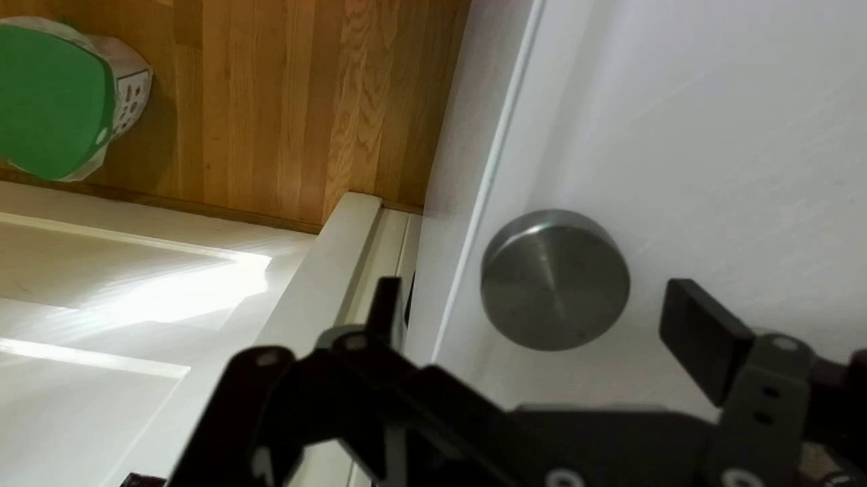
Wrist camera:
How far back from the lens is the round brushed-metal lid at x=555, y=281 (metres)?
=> 0.150 m
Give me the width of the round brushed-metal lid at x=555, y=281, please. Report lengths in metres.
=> 0.045 m
